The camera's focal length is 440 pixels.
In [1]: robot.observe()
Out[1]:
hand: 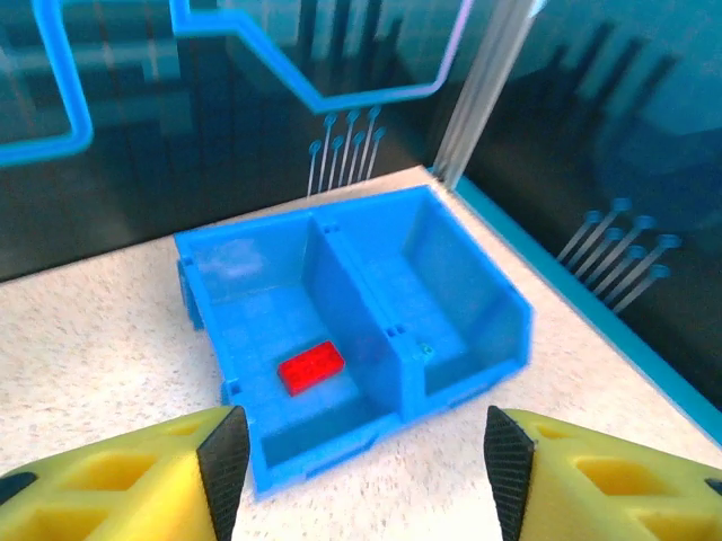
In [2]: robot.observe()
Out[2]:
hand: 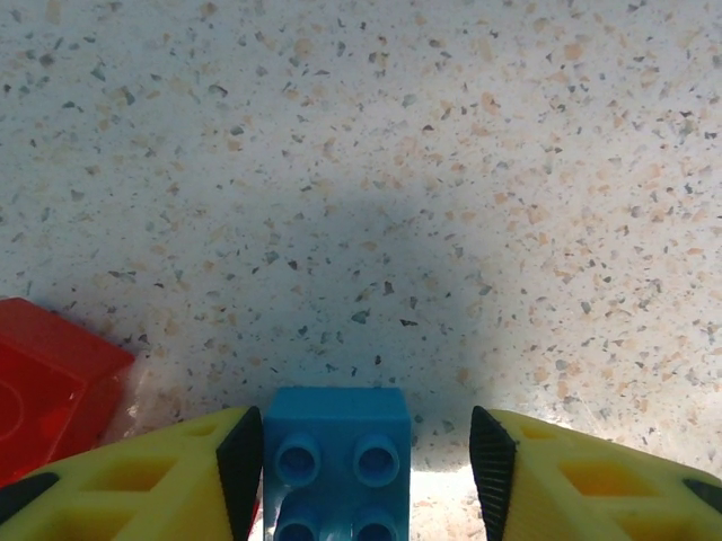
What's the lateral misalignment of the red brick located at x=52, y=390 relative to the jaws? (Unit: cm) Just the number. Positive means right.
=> -6.3
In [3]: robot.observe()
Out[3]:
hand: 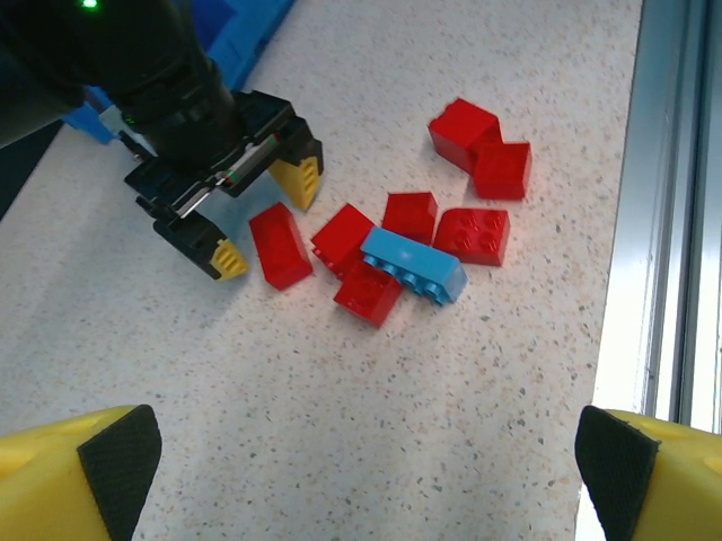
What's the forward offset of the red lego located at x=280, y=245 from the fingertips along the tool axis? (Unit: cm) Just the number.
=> 23.4
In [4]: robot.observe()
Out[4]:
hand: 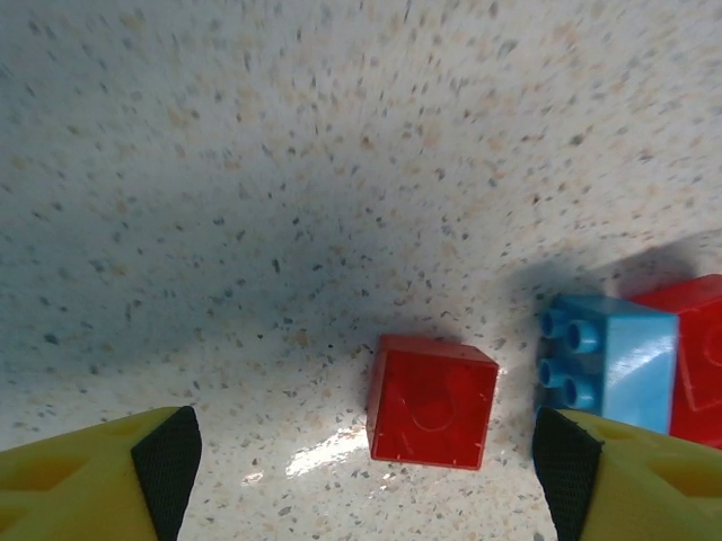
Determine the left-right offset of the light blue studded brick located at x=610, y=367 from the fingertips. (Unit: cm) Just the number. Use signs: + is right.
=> +6.4
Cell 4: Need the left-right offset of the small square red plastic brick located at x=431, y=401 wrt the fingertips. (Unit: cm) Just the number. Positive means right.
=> +1.8
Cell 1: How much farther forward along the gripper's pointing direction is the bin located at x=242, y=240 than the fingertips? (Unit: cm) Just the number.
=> 34.7
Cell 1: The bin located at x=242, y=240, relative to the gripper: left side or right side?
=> left
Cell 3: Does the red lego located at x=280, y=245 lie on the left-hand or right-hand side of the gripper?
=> left
